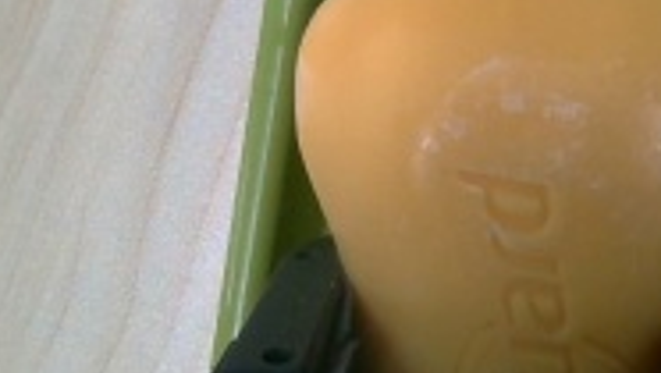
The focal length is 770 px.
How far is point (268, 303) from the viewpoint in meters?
0.083

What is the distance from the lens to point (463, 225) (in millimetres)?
74

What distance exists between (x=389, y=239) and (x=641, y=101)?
0.028 metres

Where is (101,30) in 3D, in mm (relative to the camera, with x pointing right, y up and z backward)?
(-42, 29, -155)

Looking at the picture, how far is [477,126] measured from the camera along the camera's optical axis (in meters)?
0.073

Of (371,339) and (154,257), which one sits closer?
(371,339)

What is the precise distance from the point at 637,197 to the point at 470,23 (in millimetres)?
23

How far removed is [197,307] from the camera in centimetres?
15.6

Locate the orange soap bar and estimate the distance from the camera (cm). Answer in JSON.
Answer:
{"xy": [527, 261], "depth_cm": 7.4}

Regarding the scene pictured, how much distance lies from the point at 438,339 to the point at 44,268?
10.7cm

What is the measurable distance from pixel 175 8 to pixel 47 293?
62 mm

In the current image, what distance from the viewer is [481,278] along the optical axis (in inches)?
2.95

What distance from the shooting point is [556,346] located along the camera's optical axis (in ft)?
0.245

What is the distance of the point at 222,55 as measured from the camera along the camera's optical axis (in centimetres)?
15.1

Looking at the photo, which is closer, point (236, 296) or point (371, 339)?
point (371, 339)

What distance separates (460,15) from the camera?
0.247ft

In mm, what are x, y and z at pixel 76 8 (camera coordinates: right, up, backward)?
(-47, 33, -156)

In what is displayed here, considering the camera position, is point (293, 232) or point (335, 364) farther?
point (293, 232)
